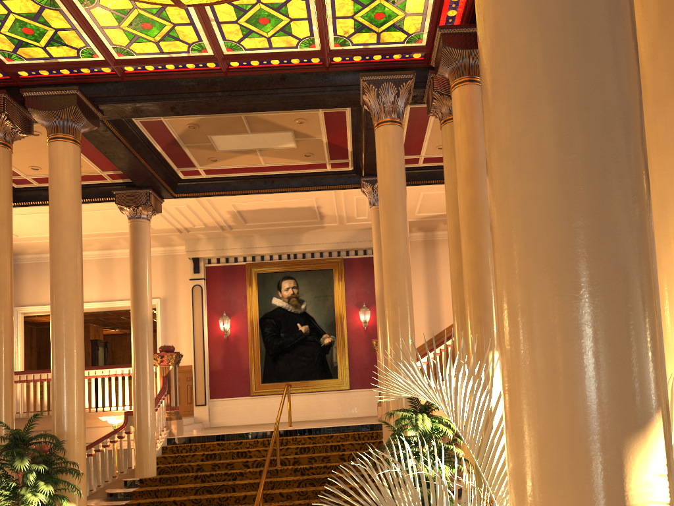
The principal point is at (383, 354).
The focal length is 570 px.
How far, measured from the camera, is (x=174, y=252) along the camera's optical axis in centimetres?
1512

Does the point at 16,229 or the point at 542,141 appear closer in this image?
the point at 542,141

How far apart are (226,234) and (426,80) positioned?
331 inches

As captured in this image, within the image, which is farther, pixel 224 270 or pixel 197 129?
pixel 224 270

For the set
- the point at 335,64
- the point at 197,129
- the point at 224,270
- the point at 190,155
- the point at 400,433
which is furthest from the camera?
the point at 224,270

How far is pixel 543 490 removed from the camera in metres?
1.16

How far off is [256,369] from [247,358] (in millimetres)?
394

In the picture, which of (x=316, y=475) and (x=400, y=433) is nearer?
(x=400, y=433)

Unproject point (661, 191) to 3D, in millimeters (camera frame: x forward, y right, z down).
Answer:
(2138, 1037, -611)

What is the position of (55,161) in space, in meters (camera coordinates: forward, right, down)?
(6.77, -3.90, -2.29)

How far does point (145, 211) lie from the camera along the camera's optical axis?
9.99 meters

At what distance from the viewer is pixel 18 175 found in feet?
32.0

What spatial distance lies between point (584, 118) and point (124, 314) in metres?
16.9

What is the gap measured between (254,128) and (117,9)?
290 cm

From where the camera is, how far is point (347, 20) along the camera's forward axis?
20.6ft

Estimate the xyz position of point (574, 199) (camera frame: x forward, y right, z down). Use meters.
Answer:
(1.15, 0.38, -0.31)

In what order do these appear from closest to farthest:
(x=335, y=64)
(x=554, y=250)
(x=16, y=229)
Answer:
(x=554, y=250) → (x=335, y=64) → (x=16, y=229)

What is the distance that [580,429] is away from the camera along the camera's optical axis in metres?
1.12

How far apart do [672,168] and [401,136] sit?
5.36 m

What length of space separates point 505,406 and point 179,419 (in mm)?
10797

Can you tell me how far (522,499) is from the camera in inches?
47.6

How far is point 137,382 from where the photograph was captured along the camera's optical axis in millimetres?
9769

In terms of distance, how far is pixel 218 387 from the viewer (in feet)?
48.2
